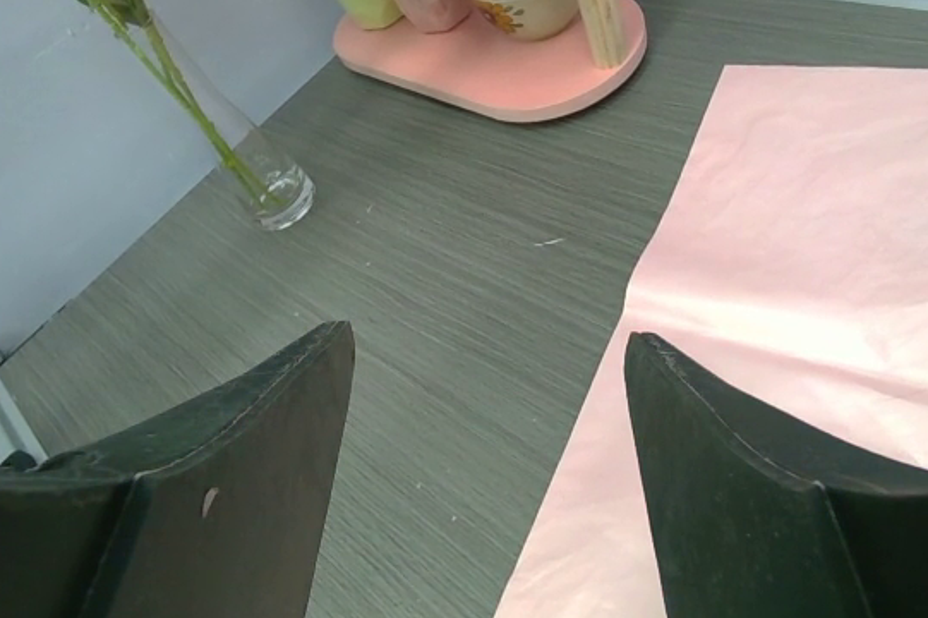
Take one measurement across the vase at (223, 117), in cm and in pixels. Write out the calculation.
Real span ≈ 20.6 cm
Edges: (153, 18), (297, 221)
Apparent span = √((297 − 153)² + (221 − 18)²) = 249 px
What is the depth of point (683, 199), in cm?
49.5
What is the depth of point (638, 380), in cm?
13.7
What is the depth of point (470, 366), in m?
0.471
